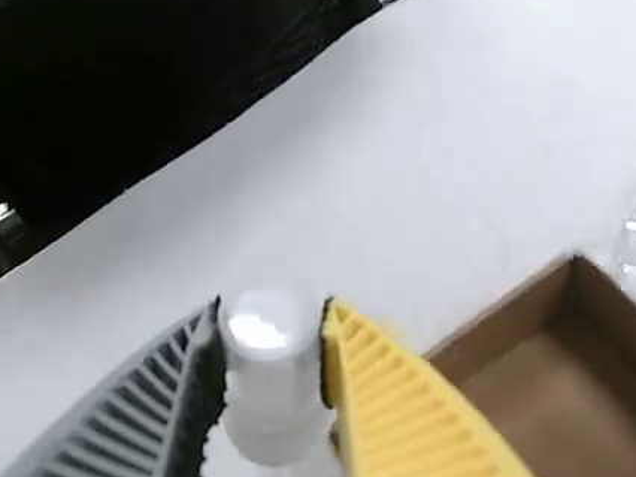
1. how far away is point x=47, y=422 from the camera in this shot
44 cm
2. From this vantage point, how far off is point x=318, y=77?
55 cm
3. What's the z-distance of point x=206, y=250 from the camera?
48 cm
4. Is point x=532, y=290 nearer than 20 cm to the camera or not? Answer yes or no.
no
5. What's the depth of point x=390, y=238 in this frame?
45 cm
